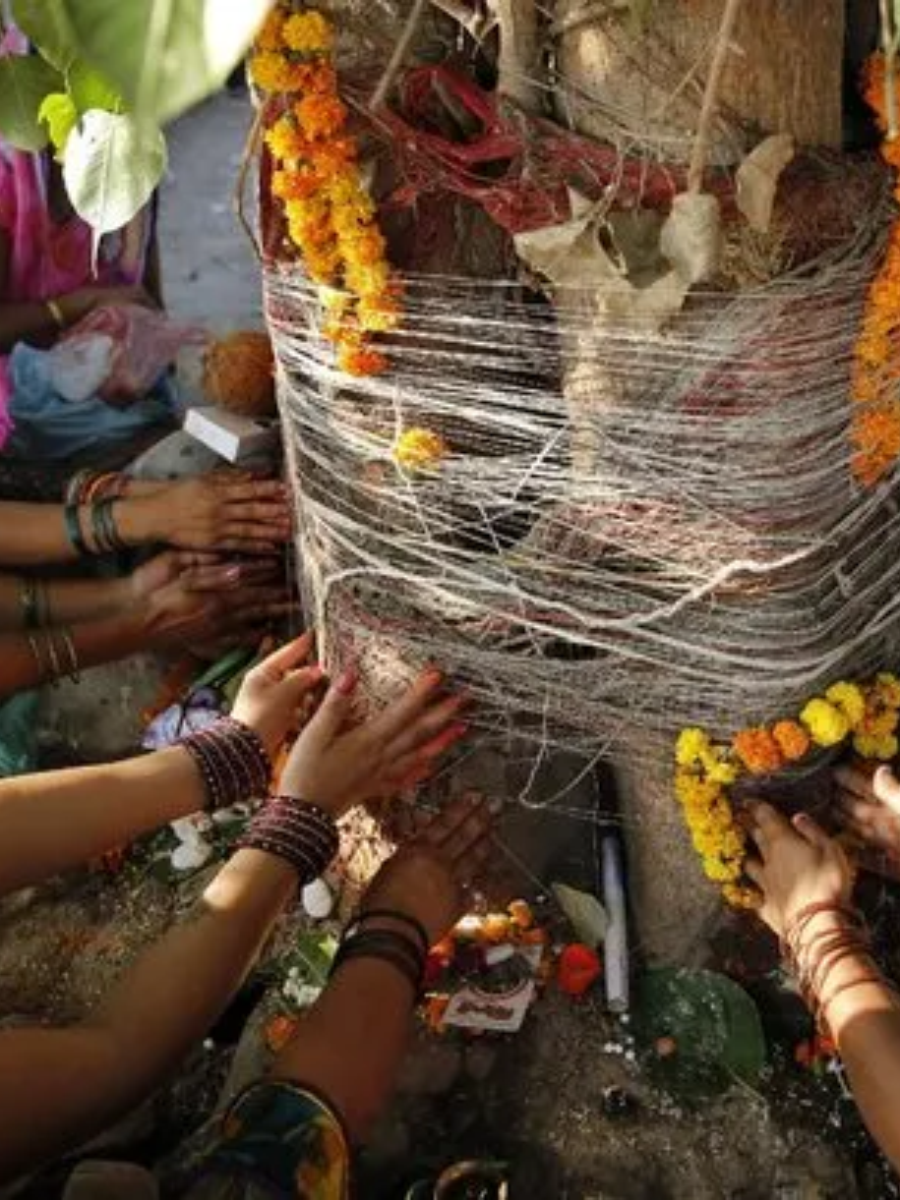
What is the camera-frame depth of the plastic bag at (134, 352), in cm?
321.7
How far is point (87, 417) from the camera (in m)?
3.13
